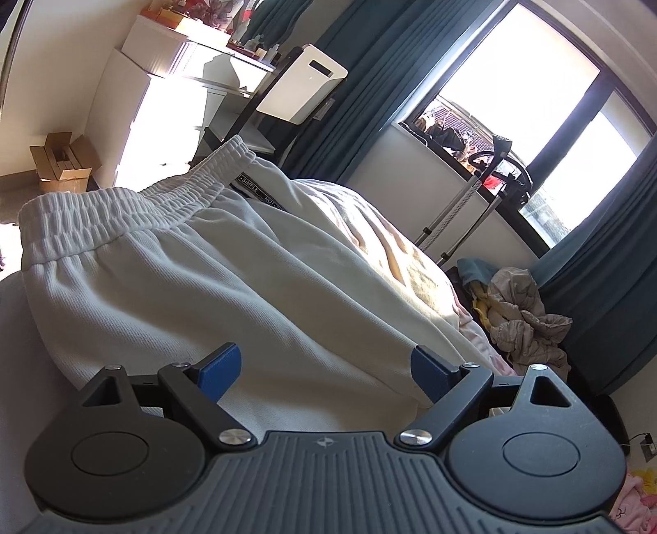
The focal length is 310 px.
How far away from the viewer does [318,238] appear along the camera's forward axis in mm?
302

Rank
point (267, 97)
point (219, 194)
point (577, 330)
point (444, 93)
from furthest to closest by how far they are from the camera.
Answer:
1. point (444, 93)
2. point (577, 330)
3. point (267, 97)
4. point (219, 194)

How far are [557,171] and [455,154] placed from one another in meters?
0.67

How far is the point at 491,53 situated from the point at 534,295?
1502mm

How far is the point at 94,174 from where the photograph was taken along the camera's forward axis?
2.823 feet

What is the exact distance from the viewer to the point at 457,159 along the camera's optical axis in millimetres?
1608

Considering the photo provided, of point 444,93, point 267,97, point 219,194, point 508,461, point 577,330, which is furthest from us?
point 444,93

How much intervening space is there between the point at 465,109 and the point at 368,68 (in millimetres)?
655

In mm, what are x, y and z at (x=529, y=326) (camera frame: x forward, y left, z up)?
(1131, -900, -229)

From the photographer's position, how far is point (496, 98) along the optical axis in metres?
1.46

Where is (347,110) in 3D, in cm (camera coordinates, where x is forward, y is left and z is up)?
(158.8, -12.7, 94.0)

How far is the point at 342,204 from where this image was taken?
53.4 cm

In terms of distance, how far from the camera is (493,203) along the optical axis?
1202 mm

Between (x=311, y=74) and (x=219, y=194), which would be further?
(x=311, y=74)

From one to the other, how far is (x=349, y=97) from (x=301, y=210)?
1.54 m

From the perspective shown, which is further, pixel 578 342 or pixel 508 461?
pixel 578 342

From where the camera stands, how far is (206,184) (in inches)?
11.38

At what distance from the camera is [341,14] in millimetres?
1393

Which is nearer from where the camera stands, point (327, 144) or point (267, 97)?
point (267, 97)

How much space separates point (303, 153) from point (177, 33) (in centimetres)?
120.0

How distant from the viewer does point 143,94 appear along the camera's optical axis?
0.67 metres

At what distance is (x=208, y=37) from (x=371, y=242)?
0.84 metres

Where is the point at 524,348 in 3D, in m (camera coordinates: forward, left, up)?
(1.108, -0.864, -0.323)
